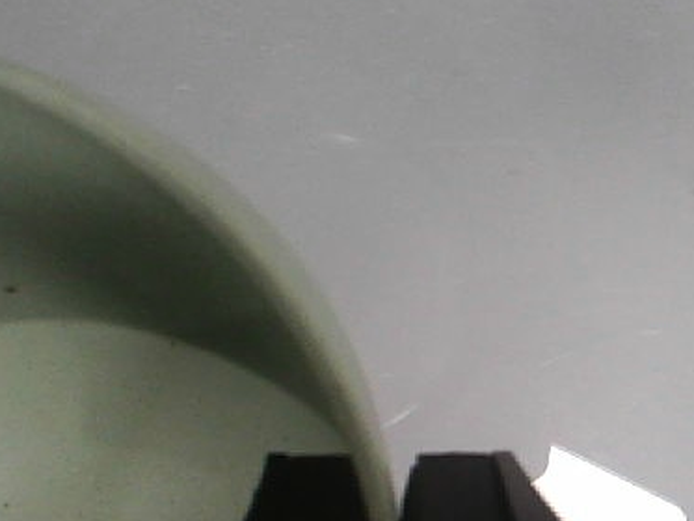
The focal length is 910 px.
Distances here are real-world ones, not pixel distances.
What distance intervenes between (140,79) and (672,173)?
0.145 meters

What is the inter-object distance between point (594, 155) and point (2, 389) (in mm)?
154

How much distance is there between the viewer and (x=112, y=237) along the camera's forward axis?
16.0 centimetres

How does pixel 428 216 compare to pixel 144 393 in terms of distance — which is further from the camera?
pixel 428 216

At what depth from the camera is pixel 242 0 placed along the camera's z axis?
24.8 centimetres

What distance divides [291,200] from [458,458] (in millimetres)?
148

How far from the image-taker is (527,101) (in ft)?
0.788

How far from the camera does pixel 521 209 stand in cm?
24.3

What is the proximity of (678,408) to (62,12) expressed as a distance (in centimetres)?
19.8

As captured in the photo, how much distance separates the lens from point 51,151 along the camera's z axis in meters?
0.150

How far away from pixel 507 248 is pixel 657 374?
5.2 centimetres

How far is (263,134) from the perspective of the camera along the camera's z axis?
251mm

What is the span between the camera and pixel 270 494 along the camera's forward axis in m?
0.104

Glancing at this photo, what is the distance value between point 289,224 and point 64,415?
0.321 ft

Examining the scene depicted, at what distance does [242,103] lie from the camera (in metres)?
0.251

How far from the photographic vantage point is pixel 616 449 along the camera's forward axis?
245 millimetres

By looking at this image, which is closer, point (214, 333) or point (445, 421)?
point (214, 333)

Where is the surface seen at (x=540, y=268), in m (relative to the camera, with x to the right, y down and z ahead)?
(0.052, 0.002, 0.244)

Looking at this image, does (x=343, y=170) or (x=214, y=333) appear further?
(x=343, y=170)

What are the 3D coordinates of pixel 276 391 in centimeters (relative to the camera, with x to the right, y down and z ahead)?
(-1.3, 2.4, 16.7)

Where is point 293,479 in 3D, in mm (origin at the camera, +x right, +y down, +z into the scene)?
(-6, 26, 107)
